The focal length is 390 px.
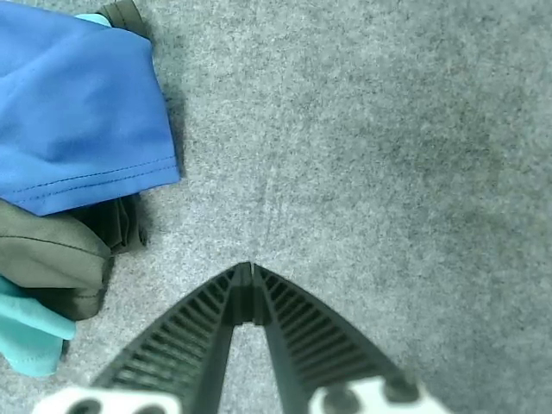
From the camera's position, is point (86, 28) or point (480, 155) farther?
point (480, 155)

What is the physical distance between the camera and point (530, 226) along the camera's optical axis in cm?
24.8

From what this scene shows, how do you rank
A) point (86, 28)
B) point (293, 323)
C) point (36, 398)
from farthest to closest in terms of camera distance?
point (36, 398) → point (86, 28) → point (293, 323)

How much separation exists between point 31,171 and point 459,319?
26.9 cm

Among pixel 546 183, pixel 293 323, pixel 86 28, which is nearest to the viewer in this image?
pixel 293 323

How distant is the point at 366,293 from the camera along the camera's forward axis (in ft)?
0.841

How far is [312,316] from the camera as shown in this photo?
0.335 ft

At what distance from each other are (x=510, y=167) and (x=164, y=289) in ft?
0.781

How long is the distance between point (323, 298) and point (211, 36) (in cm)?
18.6

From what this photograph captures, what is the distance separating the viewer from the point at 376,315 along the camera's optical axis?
0.842 ft

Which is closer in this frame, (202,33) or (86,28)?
(86,28)

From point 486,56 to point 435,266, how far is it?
0.135 m

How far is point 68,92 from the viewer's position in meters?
0.213

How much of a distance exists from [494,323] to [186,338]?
0.759ft

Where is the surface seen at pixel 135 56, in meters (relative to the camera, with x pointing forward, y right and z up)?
(0.215, -0.076, 0.083)

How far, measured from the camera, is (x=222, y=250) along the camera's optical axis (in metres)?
0.261

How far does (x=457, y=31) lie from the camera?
243 millimetres

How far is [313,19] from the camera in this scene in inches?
9.76

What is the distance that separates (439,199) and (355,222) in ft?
0.180

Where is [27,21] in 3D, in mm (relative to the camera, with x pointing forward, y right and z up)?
(205, -131, 98)

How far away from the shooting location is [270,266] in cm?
26.0

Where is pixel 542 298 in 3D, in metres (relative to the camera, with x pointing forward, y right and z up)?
(0.250, 0.172, -0.059)

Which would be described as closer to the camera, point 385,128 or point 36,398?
point 385,128
